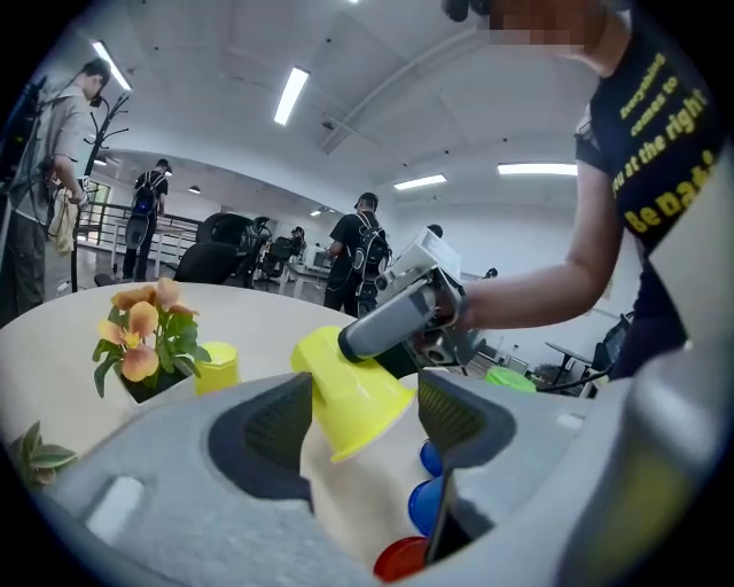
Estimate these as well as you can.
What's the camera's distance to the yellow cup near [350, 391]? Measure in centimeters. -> The camera is 8.8 cm from the yellow cup near [350, 391].
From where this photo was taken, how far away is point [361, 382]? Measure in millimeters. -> Somewhere near 93 mm.
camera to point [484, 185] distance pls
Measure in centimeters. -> Approximately 281.7 cm.
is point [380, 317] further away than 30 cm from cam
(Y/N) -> N
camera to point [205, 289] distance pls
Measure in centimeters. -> It's 47.2 cm away.
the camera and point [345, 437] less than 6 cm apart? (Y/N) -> N
